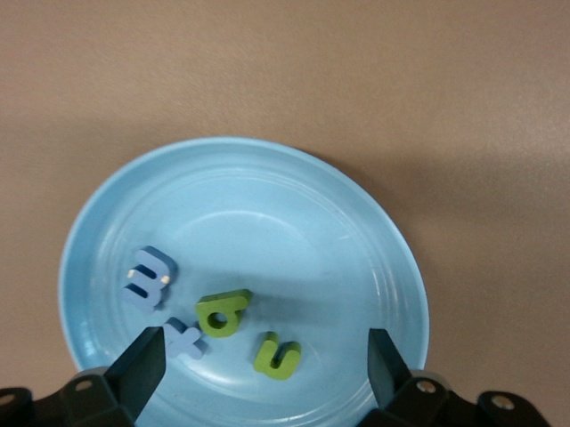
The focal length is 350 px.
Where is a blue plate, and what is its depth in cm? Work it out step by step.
Pixel: (256, 215)
Edges: (60, 281), (421, 281)
Span in pixels = 421 - 60 = 361 px
Actual span ≈ 19.1 cm
Distance from the camera = focal length · actual span / span in pixels = 350 · 19.1 / 361 = 18.5 cm
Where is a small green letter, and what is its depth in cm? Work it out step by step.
Pixel: (226, 304)
Edges: (222, 293), (230, 335)
Span in pixels = √((230 - 222)² + (335 - 293)²) = 43 px
Actual span ≈ 2.5 cm
Distance from the camera = focal length · actual span / span in pixels = 350 · 2.5 / 43 = 20.3 cm
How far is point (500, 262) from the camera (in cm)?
18.4
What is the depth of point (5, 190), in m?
0.212
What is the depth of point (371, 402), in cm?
19.4
